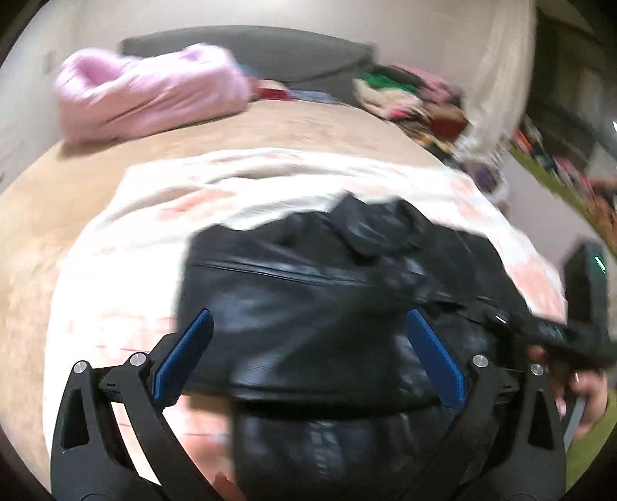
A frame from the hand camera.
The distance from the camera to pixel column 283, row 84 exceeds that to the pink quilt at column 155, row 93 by 1.00 m.
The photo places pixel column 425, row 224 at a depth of 0.38 m.
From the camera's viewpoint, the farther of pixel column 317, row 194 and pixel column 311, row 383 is pixel column 317, row 194.
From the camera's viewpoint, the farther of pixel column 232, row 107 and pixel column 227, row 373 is pixel column 232, row 107.
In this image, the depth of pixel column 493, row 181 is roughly 1.27 m.
